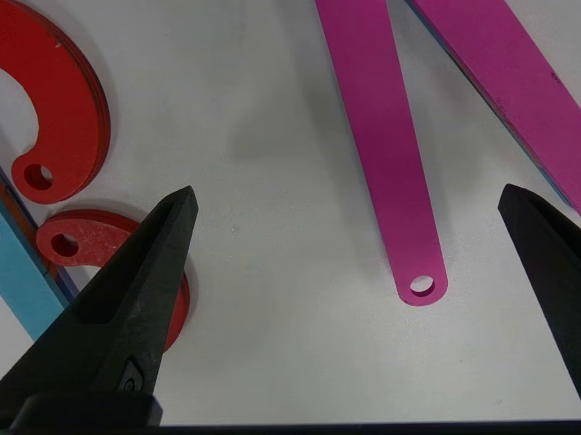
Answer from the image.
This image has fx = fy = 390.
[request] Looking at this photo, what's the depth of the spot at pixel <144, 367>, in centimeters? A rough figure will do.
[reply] 9
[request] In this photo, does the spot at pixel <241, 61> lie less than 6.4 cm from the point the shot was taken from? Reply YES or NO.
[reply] NO
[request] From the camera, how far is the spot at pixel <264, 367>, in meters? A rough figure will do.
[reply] 0.18
